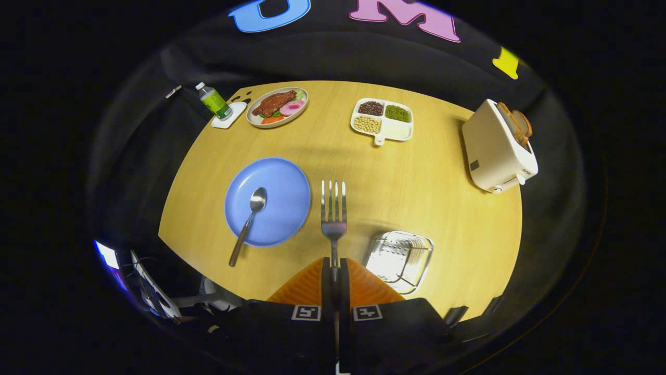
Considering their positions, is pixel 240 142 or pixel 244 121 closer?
pixel 240 142

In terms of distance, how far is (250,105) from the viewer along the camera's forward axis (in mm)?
455

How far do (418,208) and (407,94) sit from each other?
1.527 ft

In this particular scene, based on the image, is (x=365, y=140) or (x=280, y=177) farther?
(x=365, y=140)

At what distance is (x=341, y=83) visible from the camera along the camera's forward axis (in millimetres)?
513

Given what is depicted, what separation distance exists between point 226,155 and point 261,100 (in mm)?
262

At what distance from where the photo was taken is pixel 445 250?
274mm

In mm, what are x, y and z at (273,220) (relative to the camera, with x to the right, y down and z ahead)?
(-131, 62, 332)

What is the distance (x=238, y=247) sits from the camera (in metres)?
0.279

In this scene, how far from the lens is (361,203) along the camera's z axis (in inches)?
13.10

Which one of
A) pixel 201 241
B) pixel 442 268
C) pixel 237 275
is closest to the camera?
pixel 442 268

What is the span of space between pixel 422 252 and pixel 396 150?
0.858 ft

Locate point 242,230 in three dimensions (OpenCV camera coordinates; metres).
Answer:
(-0.192, 0.085, 0.302)

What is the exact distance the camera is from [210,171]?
1.340ft

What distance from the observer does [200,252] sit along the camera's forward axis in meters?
0.317

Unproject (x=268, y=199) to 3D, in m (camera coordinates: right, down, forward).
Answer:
(-0.150, 0.013, 0.350)

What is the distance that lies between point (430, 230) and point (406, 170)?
0.511ft

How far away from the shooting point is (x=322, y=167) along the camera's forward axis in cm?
37.4

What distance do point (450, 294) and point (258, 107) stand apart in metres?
0.794

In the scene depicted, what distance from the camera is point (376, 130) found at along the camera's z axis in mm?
384

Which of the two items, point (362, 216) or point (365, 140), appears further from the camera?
point (365, 140)

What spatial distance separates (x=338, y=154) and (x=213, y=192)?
356 millimetres

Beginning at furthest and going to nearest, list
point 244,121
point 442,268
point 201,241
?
point 244,121 → point 201,241 → point 442,268
